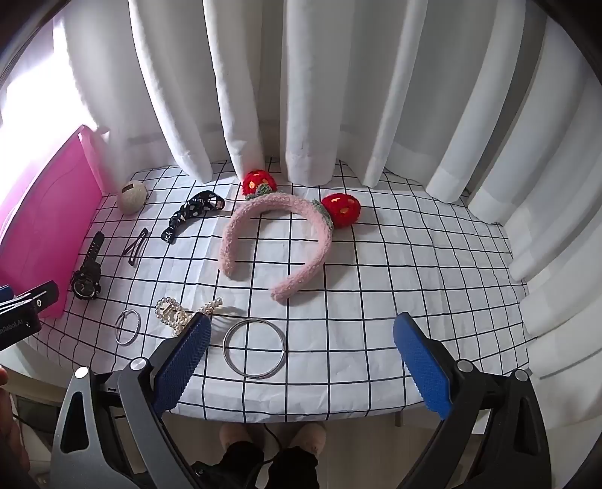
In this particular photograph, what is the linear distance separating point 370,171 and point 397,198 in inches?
3.00

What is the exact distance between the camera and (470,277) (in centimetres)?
31.5

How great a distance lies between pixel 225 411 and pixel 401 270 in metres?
0.296

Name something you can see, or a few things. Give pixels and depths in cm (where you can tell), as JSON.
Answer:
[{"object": "headband", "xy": [323, 242], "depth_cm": 30.1}, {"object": "large bangle", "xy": [254, 347]}]

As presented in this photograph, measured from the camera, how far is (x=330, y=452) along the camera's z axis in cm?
68.6

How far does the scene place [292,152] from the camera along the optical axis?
0.335 m

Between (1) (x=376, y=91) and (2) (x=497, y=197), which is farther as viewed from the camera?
(2) (x=497, y=197)

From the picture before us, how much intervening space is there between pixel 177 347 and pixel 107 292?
0.312 metres

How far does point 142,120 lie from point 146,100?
0.164ft

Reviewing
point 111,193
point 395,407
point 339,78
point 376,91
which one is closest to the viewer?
point 395,407

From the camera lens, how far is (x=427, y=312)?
28.0cm

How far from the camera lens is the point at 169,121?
0.270 meters

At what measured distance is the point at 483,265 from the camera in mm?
329

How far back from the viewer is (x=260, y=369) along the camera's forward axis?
0.771 ft

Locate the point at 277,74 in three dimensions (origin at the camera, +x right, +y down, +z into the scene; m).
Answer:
(-0.041, -0.291, 0.283)

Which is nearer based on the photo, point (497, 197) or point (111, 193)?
point (497, 197)

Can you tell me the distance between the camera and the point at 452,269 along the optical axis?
32.0cm

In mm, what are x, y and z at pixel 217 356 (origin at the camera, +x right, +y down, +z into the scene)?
(-99, 116, 238)
